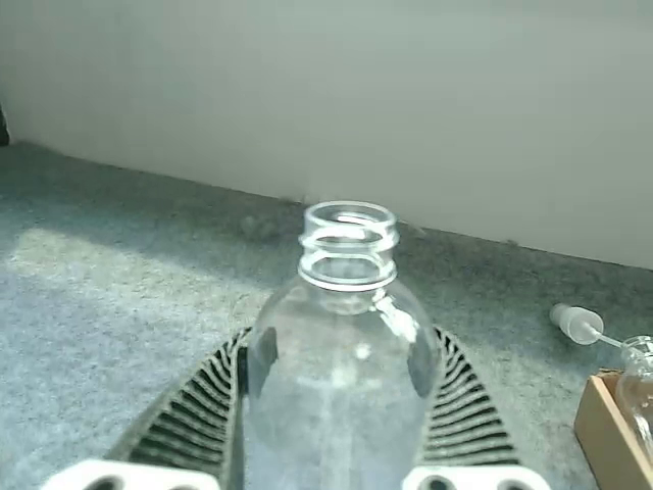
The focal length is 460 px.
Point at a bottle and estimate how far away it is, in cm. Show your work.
Location: (343, 357)
Edges: (249, 344), (436, 349)
Size in pixels = sqrt((436 - 249)^2 + (349 - 344)^2) = 187 px
Physical size: about 4.6 cm
Distance from the camera = focal length * physical size / size in pixels = 460 * 4.6 / 187 = 11.3 cm
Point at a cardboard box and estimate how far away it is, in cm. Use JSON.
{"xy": [617, 459], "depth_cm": 21.9}
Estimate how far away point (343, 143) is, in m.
0.470
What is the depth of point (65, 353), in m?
0.307
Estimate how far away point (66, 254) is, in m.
0.414
